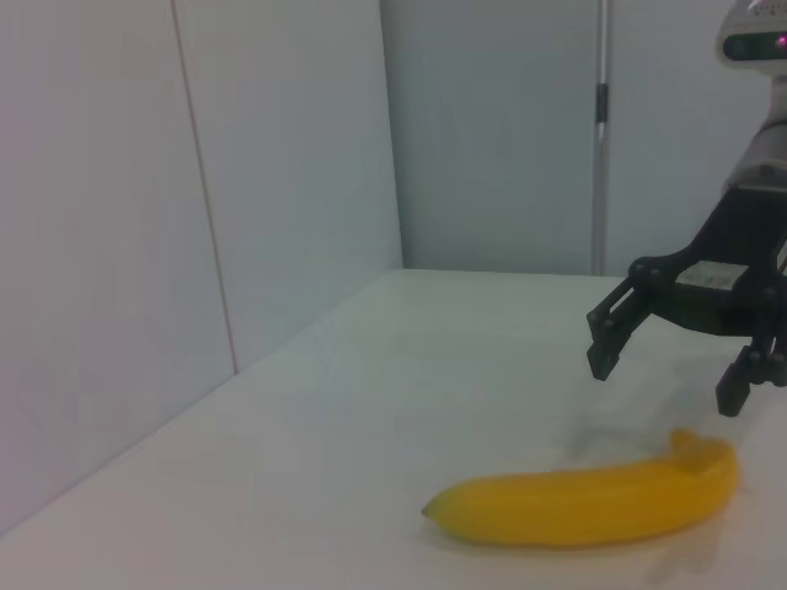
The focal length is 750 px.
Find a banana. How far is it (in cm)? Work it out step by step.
Location: (589, 500)
Edge pixels: (451, 535), (738, 465)
Apparent size = √((738 - 451)² + (535 - 465)²) = 295 px
True size ≈ 17.0 cm
Depth = focal length · true size / apparent size = 750 · 17.0 / 295 = 43.2 cm
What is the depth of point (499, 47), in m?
0.852
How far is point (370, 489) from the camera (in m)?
0.474
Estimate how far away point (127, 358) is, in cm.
54.3
